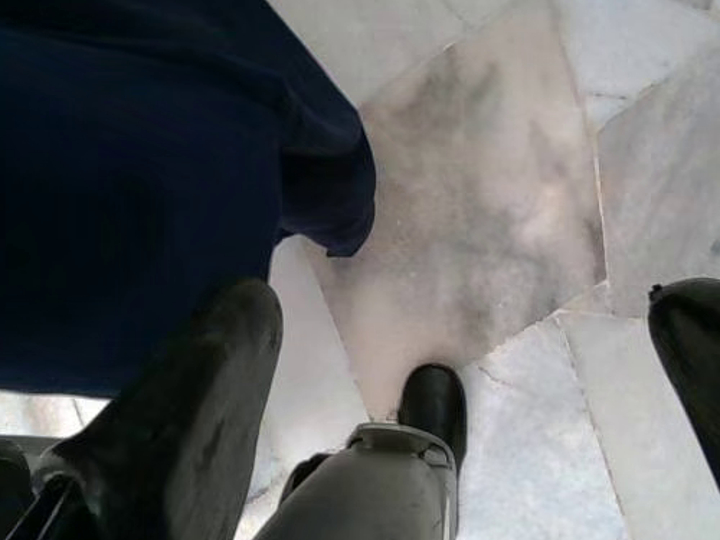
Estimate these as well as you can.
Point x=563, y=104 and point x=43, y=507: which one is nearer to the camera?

Point x=43, y=507 is in front.

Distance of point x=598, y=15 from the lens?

Looks like 0.608 metres.

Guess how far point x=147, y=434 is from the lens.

0.063 metres or so.

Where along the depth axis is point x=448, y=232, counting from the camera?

Looks like 0.623 metres.

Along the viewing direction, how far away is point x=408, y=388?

Estimated at 0.613 metres.

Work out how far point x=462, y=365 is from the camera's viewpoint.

Depth: 0.616 metres.

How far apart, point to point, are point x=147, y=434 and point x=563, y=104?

Just about 0.628 metres.

